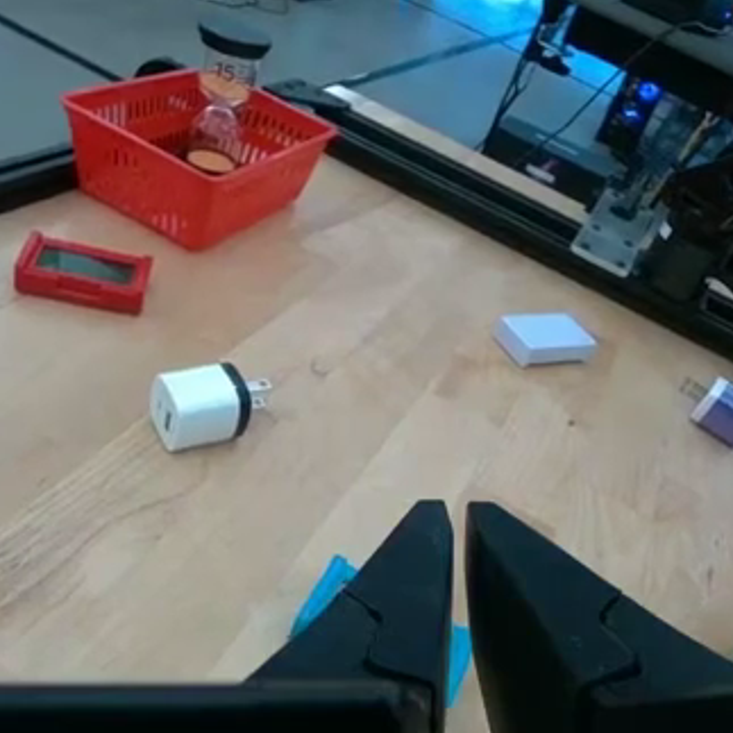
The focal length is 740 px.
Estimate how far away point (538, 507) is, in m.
0.365
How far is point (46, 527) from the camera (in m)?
0.269
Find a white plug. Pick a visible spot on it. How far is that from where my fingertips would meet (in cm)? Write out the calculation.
Where the fingertips would meet: pixel (455, 528), depth ≈ 11.0 cm
White plug: pixel (203, 398), depth ≈ 30.6 cm
Ahead = object depth − fingertip depth = 30.6 − 11.0 = 19.6 cm
Right of the fingertips ≈ -8.7 cm
Down from the fingertips ≈ -1.9 cm
Distance = √(ahead² + right² + down²) = √(19.6² + (-8.7)² + (-1.9)²) = 21.5 cm
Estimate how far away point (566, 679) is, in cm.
6.3
